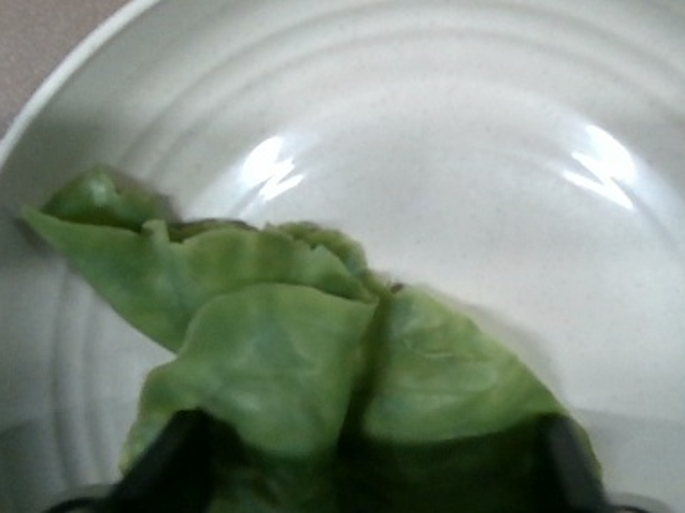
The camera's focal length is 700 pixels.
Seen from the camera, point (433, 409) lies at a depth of 13.8 cm.
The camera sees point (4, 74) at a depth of 15.9 cm.
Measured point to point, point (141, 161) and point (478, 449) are 9.0 cm apart.
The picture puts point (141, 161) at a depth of 14.8 cm.
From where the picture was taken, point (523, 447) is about 14.2 cm away.
